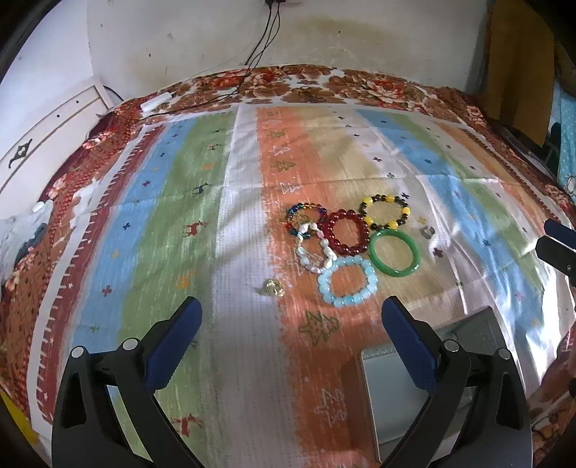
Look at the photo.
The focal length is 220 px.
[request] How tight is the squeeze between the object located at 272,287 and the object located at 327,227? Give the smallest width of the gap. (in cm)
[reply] 7.9cm.
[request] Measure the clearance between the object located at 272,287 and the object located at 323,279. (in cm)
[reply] 3.7cm.
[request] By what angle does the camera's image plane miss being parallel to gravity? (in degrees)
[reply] 50 deg.
